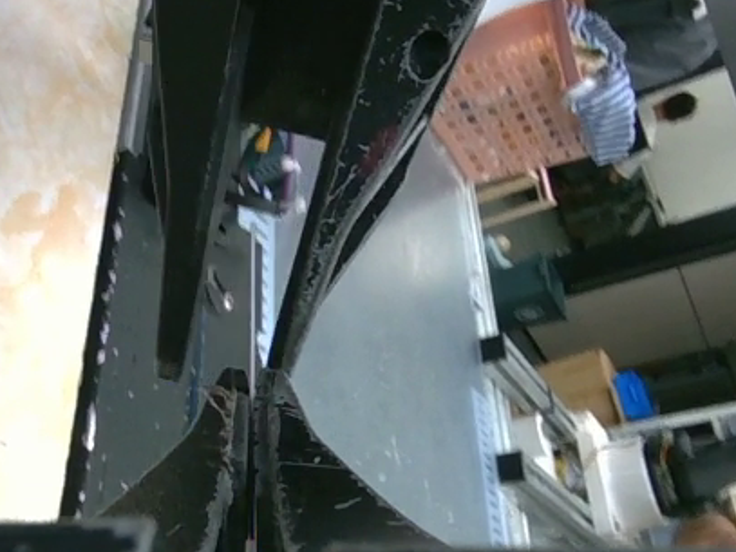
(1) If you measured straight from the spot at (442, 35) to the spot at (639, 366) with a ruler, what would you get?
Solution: 456.8 cm.
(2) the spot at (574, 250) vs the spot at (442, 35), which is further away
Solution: The spot at (574, 250).
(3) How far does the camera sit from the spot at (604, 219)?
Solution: 484.2 cm.
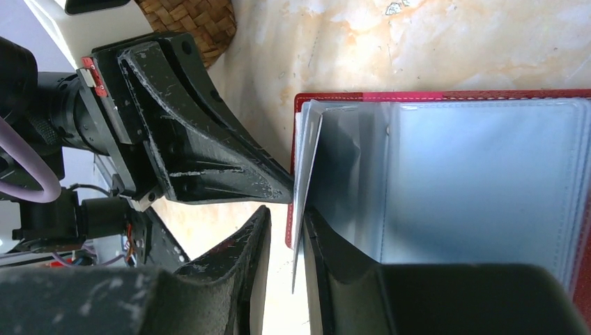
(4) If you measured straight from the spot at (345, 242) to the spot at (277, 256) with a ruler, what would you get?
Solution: 13.6 cm.
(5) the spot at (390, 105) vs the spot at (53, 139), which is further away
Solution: The spot at (53, 139).
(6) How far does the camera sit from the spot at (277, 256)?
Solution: 22.3 cm.
